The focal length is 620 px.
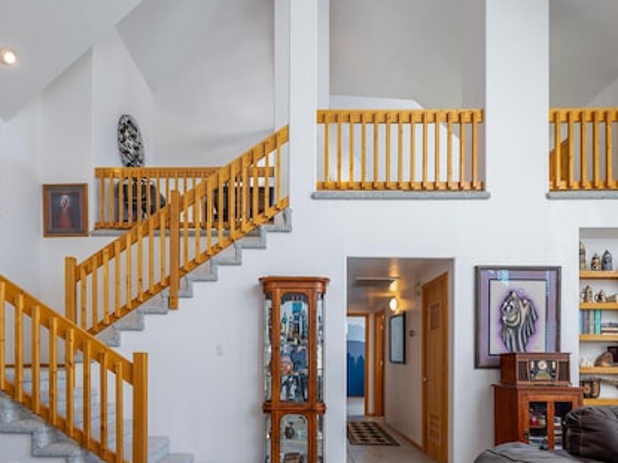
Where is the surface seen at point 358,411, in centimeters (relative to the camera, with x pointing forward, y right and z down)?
(1142, 90, 328)

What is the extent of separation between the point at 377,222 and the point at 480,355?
1.50 metres

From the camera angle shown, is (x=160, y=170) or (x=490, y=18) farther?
(x=160, y=170)

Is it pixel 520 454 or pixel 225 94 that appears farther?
pixel 225 94

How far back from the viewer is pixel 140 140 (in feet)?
29.9

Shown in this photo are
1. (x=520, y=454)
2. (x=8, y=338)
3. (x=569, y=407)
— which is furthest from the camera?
(x=8, y=338)

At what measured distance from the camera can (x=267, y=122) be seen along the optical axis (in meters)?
10.6

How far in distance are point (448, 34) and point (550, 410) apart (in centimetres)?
516

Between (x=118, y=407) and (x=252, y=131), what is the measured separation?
273 inches

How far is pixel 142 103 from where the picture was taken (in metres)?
9.21

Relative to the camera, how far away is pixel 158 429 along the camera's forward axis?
5.56m

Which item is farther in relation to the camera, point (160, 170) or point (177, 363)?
point (160, 170)

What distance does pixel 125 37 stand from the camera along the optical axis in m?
8.07

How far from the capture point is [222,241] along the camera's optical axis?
567 centimetres

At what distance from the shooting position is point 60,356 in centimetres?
672

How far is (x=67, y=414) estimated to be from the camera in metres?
4.28

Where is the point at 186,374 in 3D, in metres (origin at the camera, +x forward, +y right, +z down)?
(5.58, -1.10, 1.28)

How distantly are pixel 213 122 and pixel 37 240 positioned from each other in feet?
13.3

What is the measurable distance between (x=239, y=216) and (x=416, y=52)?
455cm

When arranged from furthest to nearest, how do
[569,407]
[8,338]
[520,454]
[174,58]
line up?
[174,58] → [8,338] → [569,407] → [520,454]

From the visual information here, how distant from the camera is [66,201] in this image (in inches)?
282

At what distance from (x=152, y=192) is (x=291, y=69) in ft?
9.20

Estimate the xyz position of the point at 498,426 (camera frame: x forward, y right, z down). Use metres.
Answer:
(5.45, 1.64, 1.69)
